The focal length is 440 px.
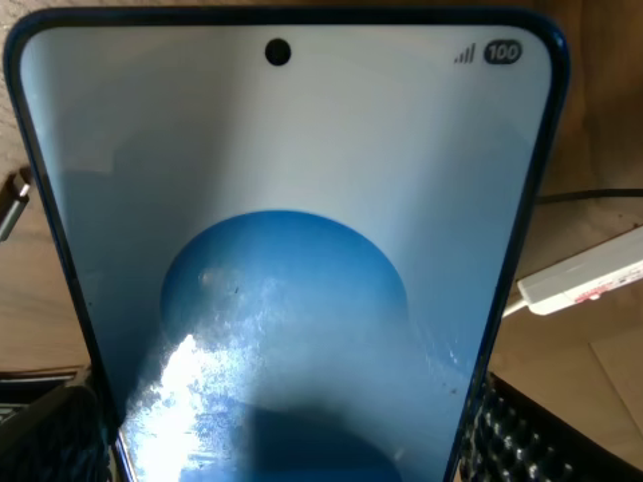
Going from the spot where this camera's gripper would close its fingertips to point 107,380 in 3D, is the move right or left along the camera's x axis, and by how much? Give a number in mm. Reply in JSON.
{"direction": "left", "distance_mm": 37}

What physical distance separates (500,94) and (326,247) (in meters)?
0.035

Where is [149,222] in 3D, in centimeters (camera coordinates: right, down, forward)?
(-2.9, -0.3, 7.2)

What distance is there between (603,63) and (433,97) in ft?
0.520

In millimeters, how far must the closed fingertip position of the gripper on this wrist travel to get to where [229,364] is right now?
17

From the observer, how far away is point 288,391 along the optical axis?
8.9cm

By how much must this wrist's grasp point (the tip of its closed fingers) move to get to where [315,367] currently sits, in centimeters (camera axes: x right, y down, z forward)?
(0.6, -0.9, -0.9)

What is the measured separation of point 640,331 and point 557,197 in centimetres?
55.1

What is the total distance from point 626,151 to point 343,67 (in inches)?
9.55

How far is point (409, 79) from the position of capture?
0.207ft

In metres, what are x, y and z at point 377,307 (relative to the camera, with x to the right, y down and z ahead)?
(0.010, 0.012, 0.081)

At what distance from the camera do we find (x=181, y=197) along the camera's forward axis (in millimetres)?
70

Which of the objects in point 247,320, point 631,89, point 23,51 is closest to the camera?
point 23,51

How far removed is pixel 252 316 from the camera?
0.081 m

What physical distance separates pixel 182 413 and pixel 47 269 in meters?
0.162

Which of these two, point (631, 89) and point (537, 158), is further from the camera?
point (631, 89)

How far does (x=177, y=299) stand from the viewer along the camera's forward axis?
7.8cm

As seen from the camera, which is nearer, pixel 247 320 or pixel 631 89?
pixel 247 320

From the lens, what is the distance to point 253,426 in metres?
0.093

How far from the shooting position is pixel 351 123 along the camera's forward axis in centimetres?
6.6

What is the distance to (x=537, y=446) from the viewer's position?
0.238 feet

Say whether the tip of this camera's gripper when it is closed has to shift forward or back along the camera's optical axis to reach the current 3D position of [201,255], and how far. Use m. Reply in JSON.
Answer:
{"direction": "back", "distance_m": 0.020}

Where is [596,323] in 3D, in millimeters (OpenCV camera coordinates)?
(360, 108, 592)

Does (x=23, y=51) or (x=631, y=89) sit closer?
(x=23, y=51)

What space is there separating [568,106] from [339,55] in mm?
176

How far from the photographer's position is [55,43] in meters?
0.059

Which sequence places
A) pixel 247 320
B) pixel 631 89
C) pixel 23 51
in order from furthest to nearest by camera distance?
1. pixel 631 89
2. pixel 247 320
3. pixel 23 51
